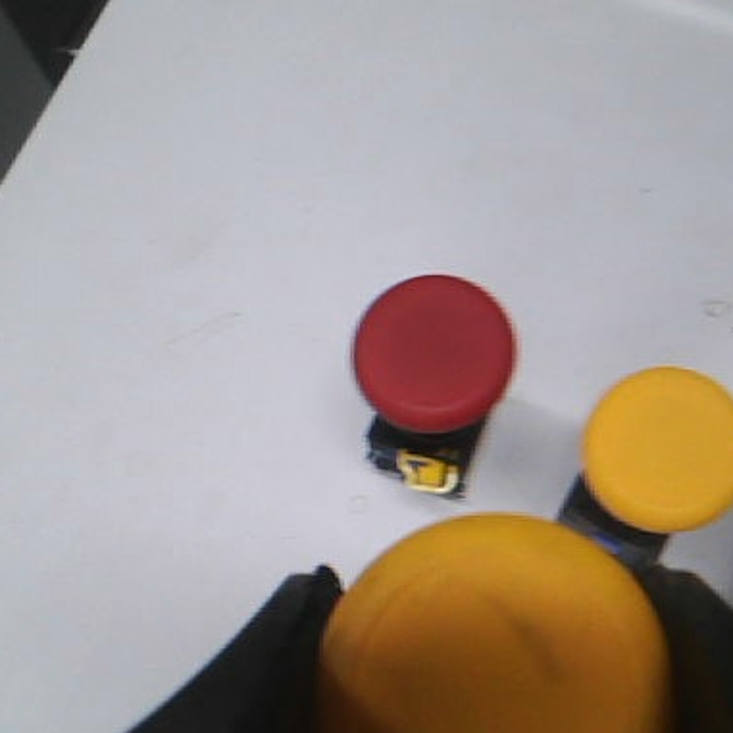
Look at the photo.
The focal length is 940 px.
- How wide does the hand have to open to take the red button at 435,341, in millimetres?
- about 37 millimeters
- For this image, determine the depth of the red button at 435,341. (in millimetres)
- about 215 millimeters
- What's the depth of the yellow button at 666,437 in this frame, in millimetres?
- about 209 millimeters
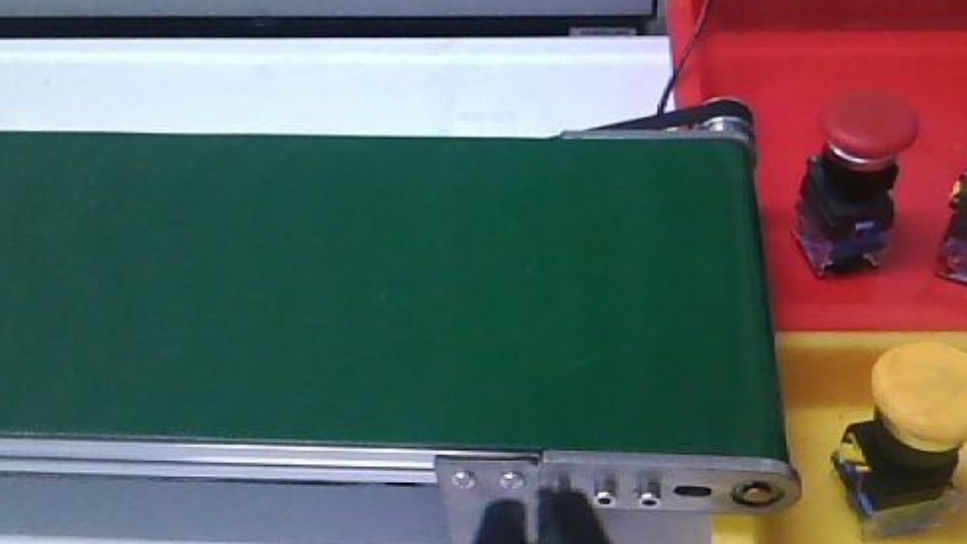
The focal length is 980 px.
- How wide does the hand have to open to take the red mushroom-cap button at 866,122, in millimetres?
- about 36 millimeters
- For this image, determine the depth of the red mushroom-cap button at 866,122. (in millimetres)
- about 383 millimeters
- What's the depth of the yellow button at 934,390 in this frame, in millimetres?
- about 304 millimeters
